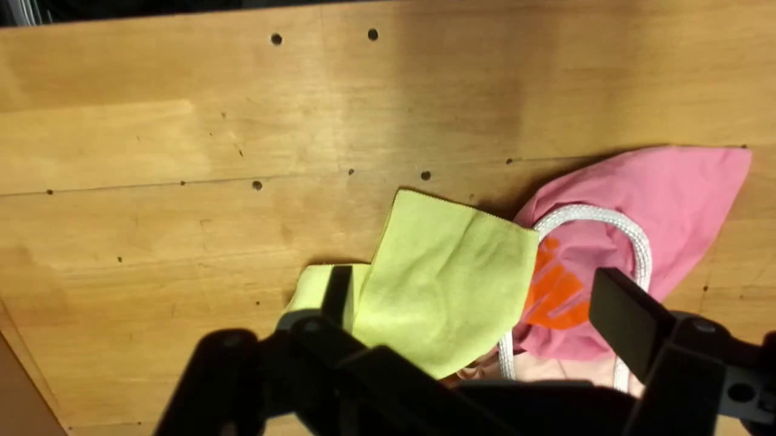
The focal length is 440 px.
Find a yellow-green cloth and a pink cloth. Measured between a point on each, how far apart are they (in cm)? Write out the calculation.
Yellow-green cloth: pixel (440, 298), depth: about 42.4 cm
Pink cloth: pixel (672, 185), depth: about 40.9 cm
Gap across the image: about 23.7 cm
Depth gap = 42.4 - 40.9 = 1.5 cm
Total distance = sqrt(gap across the image^2 + depth gap^2) = sqrt(23.7^2 + 1.5^2) = 23.7 cm
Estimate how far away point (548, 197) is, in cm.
39.4
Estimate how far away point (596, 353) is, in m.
0.426
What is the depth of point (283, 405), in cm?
11.5
